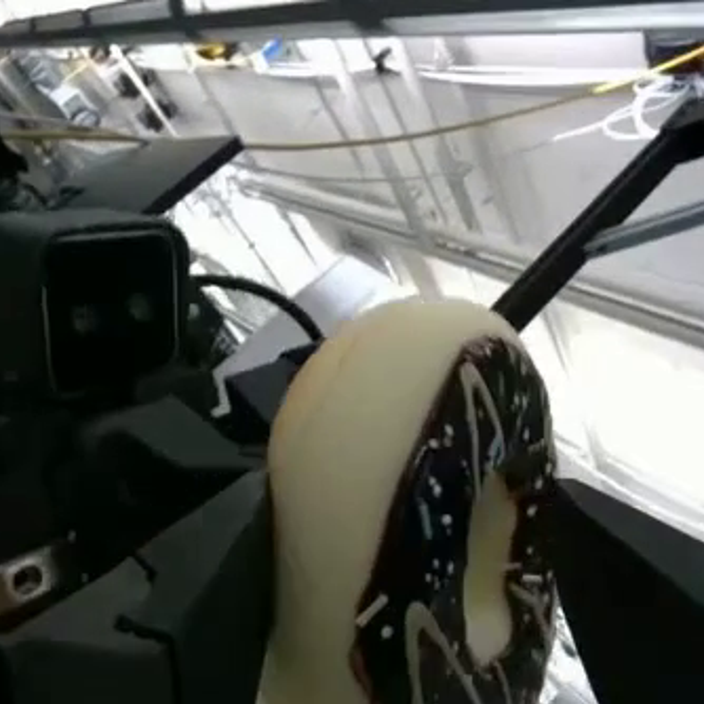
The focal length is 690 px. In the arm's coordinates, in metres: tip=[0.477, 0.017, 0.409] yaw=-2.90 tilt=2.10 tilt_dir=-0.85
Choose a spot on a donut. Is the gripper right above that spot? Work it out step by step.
Donut: at (418, 530)
Spot straight below the gripper: (289, 679)
Gap right in the image ≈ 0.002 m
Gap up in the image ≈ -0.014 m (measured parallel to the ground, though from here the point appears above the landing spot)
Image right, in the arm's axes = (cos(yaw), sin(yaw)) = (cos(-2.90), sin(-2.90)) = (-0.971, -0.239)
Image up, in the arm's axes = (-sin(yaw), cos(yaw)) = (0.239, -0.971)
Move = gap right × image right + gap up × image up = 0.002 × (-0.971, -0.239) + (-0.014) × (0.239, -0.971) = (-0.005, 0.013) m
New position = tip + move = (0.477, 0.017) + (-0.005, 0.013) = (0.472, 0.030) m
Length of the move = √((-0.005)² + 0.013²) = 0.014 m
Lined up (within 0.02 m)? 0.014 < 0.02, so yes
